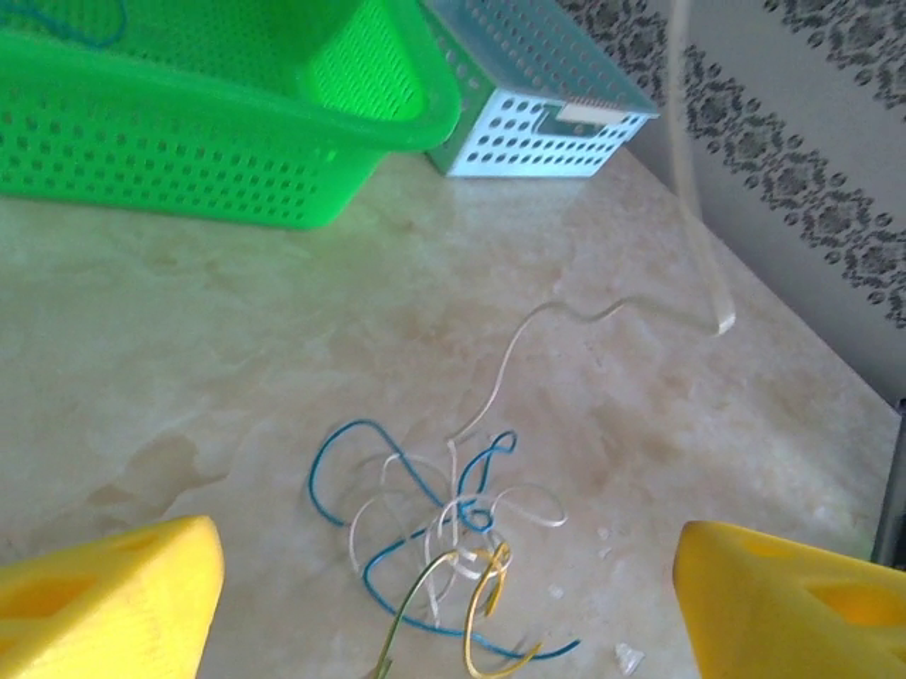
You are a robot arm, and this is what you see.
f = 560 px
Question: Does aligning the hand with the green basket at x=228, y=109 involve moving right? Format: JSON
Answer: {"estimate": false}

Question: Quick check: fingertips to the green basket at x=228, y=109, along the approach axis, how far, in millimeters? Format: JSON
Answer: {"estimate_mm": 149}

